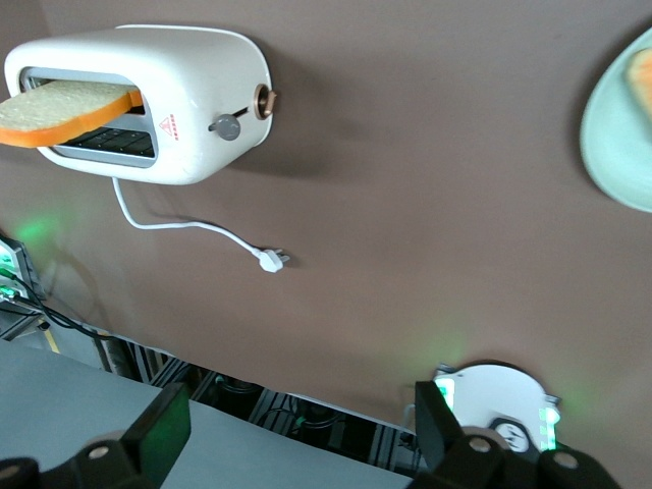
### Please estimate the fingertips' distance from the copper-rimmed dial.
14.6 inches

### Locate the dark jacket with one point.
I don't see any dark jacket in this image.

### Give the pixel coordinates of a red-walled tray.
I don't see the red-walled tray anywhere in the frame.

